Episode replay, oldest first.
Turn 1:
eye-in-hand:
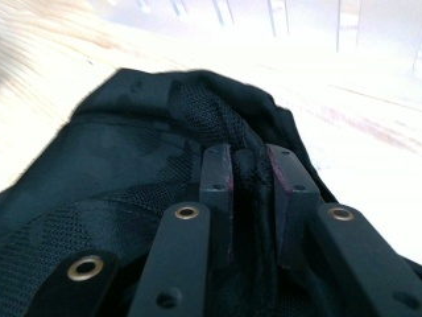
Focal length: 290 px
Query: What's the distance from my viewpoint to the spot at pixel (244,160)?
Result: Roughly 10.0 cm
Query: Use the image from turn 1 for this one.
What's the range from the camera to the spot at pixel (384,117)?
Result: Roughly 16.3 cm
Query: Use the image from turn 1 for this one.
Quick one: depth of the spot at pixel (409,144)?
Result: Roughly 15.3 cm
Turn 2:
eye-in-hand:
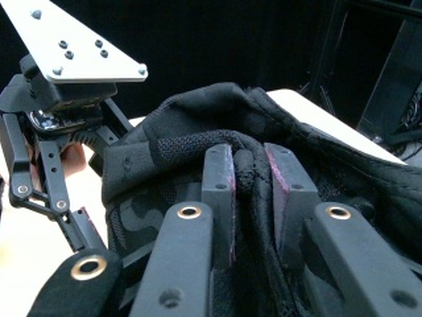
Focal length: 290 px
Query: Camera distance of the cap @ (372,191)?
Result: Roughly 10.5 cm
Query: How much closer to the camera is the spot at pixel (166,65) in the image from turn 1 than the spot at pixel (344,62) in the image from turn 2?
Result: 109.1 cm
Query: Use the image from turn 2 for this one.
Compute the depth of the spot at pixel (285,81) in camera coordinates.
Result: Roughly 137.0 cm
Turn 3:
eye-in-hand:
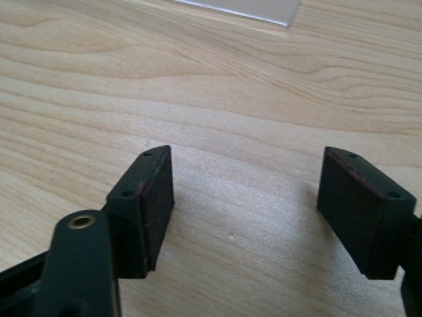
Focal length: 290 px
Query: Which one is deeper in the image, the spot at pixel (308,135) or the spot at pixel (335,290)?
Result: The spot at pixel (308,135)
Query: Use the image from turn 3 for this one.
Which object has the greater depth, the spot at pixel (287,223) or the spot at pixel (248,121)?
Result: The spot at pixel (248,121)
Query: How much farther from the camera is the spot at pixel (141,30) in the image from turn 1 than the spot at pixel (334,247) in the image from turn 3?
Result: 15.1 cm
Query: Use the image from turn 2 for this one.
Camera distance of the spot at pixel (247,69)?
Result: Roughly 125.7 cm
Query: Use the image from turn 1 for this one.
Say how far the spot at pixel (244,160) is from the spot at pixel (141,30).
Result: Roughly 20.6 cm
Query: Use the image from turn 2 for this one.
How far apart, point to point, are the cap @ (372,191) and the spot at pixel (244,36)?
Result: Roughly 117.1 cm
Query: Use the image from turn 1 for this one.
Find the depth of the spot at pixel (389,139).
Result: Roughly 15.7 cm
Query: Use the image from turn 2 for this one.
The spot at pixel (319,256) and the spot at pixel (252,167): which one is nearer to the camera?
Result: The spot at pixel (319,256)
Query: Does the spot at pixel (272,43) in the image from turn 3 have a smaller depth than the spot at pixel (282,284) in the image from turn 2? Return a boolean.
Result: False
